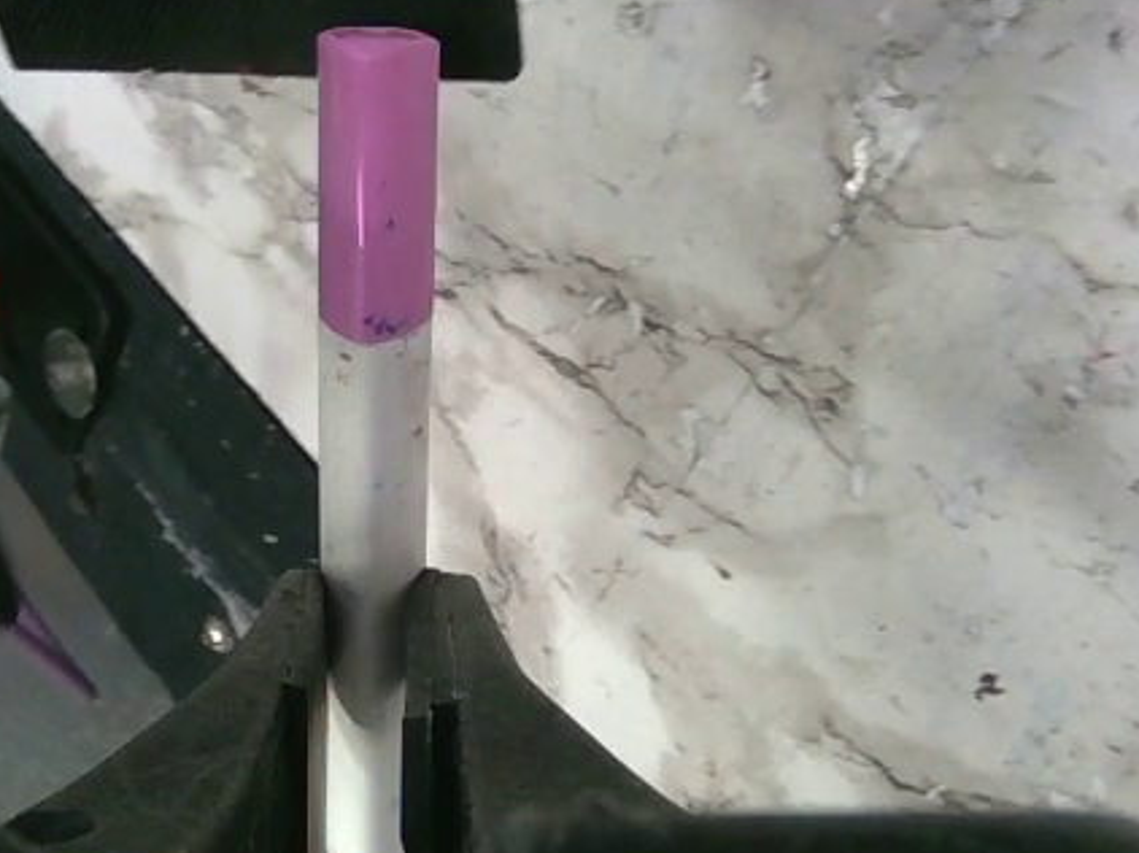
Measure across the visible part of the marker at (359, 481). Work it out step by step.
Real span: about 1.2 cm
Opposite edges: (319, 481), (425, 481)
Span in pixels = 425 - 319 = 106 px
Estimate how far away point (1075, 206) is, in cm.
17.8
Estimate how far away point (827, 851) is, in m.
0.033
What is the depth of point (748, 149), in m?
0.213
